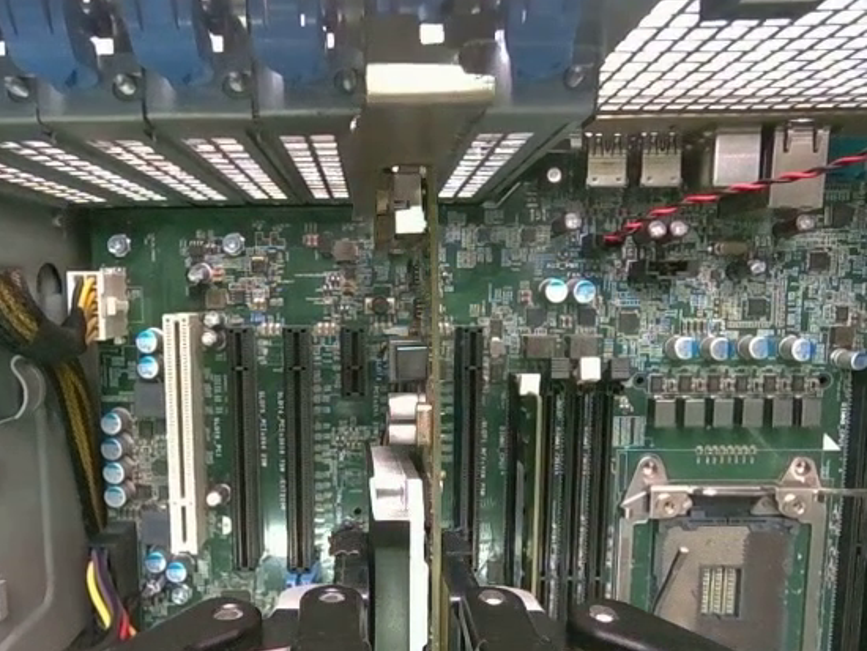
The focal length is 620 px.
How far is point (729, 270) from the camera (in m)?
0.218
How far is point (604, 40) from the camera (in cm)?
10.7
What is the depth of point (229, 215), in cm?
22.2
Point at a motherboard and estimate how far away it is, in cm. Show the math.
Pixel: (643, 393)
Endpoints: (101, 379), (850, 430)
Size in the image = √((850 − 101)² + (430 − 379)²) = 751 px
True size ≈ 27.5 cm
Depth = focal length × true size / size in the image = 620 × 27.5 / 751 = 22.7 cm
